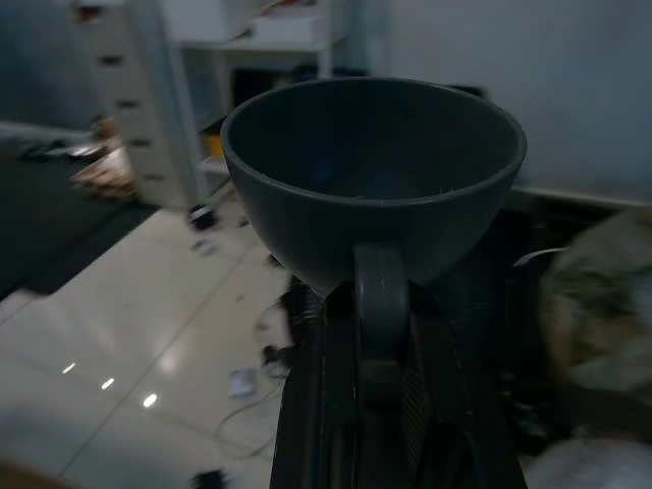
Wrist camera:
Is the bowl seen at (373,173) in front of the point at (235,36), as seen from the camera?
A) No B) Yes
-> B) Yes
